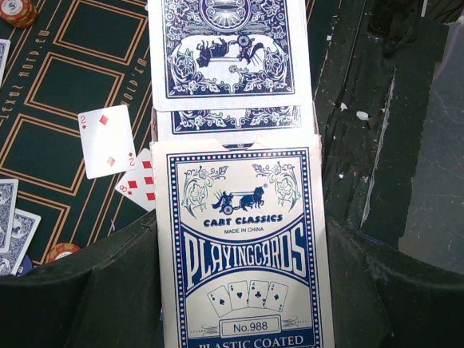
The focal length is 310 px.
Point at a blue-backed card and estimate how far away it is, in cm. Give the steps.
Position in the image: (227, 49)
Edge pixels: (150, 47), (305, 40)
Size in pixels = sqrt((305 - 150)^2 + (47 - 40)^2) = 155 px
Real size: about 6.3 cm
Depth = focal length * real size / size in pixels = 310 * 6.3 / 155 = 12.6 cm
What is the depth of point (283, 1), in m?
0.132
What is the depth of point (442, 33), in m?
0.458
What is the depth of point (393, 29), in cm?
45.1
